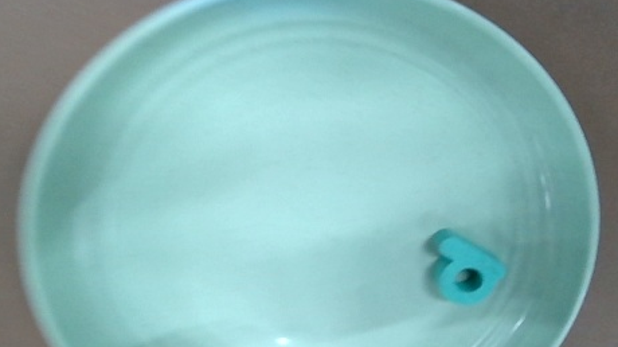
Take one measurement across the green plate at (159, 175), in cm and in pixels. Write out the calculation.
True size ≈ 19.0 cm
Edge pixels: (21, 195), (598, 226)
Size in the image = √((598 - 21)² + (226 - 195)²) = 578 px
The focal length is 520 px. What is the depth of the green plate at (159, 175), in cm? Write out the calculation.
Depth = focal length × true size / size in the image = 520 × 19.0 / 578 = 17.1 cm
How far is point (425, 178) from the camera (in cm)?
19.1
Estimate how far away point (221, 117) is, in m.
0.176
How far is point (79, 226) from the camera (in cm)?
18.2
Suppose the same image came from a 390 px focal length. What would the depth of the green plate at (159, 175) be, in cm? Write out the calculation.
Depth = focal length × true size / size in the image = 390 × 19.0 / 578 = 12.8 cm
